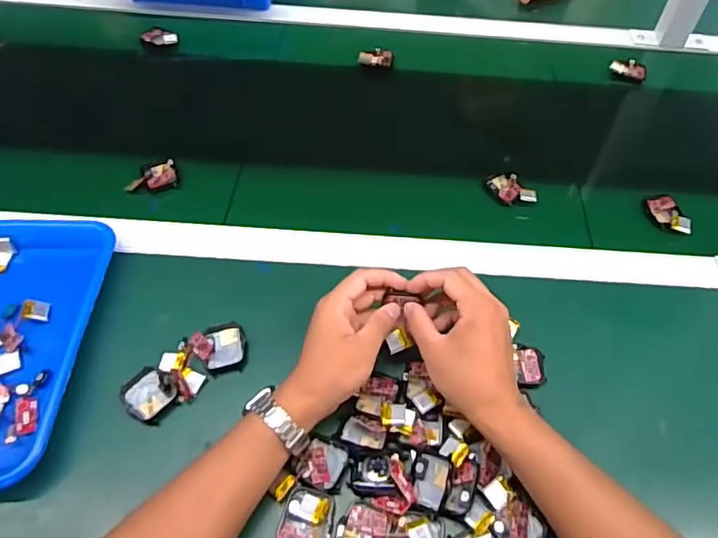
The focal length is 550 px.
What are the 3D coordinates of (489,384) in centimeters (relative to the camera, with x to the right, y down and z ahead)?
(10.1, 8.7, 42.2)

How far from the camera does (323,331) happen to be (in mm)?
460

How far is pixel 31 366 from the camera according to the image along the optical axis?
0.527 meters

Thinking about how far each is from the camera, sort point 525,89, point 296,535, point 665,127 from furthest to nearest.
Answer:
1. point 525,89
2. point 665,127
3. point 296,535

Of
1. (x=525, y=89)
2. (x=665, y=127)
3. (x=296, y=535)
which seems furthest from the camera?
(x=525, y=89)

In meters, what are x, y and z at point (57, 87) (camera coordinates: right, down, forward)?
(-0.452, -0.279, 0.858)

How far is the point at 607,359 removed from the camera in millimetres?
538

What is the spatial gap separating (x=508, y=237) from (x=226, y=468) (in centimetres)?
37.7

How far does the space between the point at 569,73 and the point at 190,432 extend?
2.131ft

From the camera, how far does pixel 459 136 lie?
1.269m

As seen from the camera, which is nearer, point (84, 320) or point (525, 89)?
point (84, 320)

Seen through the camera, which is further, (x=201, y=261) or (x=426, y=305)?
(x=201, y=261)

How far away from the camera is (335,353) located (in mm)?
455

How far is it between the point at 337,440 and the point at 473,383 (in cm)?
12.8

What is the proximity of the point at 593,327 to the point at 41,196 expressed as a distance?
0.862 metres

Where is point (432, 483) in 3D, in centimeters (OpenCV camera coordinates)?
(6.2, 16.8, 45.4)

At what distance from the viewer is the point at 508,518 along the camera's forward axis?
17.26 inches

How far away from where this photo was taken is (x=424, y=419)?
485 millimetres

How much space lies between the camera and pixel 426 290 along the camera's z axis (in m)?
0.476

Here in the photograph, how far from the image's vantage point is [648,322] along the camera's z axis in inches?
21.01

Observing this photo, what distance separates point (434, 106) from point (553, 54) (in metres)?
0.518

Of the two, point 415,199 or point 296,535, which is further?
point 415,199

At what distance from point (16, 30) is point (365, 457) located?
0.774 meters
